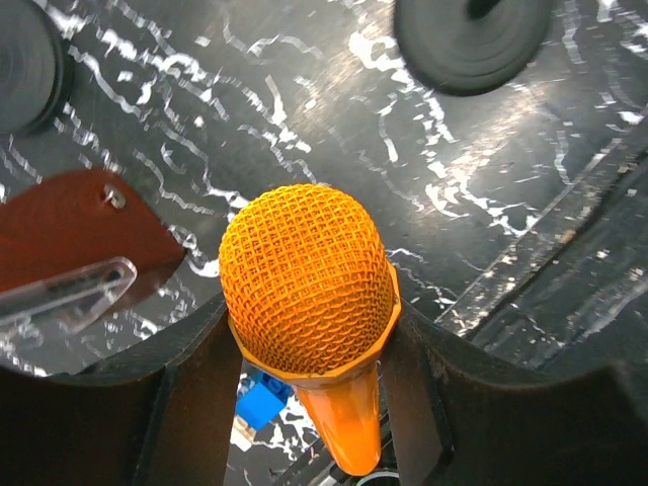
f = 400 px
Along the camera's viewing axis, point [247, 55] is 30.3 centimetres out.
For point [267, 387] versus point [66, 248], closer to the camera is point [267, 387].
The estimated distance from point [232, 187] to point [478, 139] is 19.8 centimetres.
The depth at point [478, 139] is 30.4 centimetres.
The z-distance from the camera to point [97, 70] is 31.4 centimetres.
The distance between the lens and point [232, 187] is 32.7 centimetres.
